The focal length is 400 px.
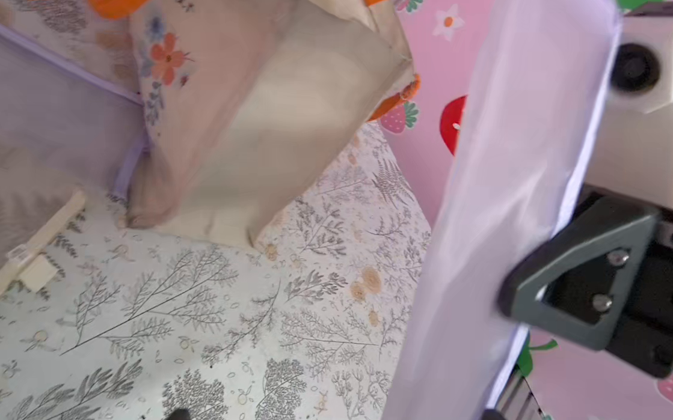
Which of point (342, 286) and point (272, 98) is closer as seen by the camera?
point (272, 98)

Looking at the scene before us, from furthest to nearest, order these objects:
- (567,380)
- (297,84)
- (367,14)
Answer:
1. (567,380)
2. (367,14)
3. (297,84)

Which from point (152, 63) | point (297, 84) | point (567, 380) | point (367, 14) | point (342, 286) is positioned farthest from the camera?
point (567, 380)

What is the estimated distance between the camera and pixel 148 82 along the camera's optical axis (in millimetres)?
363

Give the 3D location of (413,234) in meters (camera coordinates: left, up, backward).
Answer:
(-0.134, -0.040, -0.704)

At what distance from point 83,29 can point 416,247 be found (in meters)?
0.543

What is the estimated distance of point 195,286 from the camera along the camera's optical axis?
1.293 ft

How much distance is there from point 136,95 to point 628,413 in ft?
2.711

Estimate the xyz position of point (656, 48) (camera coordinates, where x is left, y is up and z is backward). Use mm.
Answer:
(-110, 52, -135)

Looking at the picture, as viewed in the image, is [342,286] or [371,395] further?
[342,286]

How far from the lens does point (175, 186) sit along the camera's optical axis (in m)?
0.366

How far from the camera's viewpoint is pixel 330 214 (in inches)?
22.72

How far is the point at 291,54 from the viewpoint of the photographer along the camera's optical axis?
0.285 metres

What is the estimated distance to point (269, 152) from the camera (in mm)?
359

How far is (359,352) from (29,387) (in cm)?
32.4

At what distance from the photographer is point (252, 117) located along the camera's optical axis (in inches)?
12.47

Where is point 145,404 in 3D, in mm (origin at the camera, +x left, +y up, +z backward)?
(149, -142, -323)

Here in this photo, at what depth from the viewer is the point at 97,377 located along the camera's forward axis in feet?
1.018

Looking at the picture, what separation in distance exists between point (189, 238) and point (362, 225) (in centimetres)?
28.0

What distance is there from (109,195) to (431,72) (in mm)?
626

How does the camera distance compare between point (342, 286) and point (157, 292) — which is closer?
point (157, 292)

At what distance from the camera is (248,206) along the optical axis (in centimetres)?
41.2

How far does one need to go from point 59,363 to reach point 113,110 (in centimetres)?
23.5
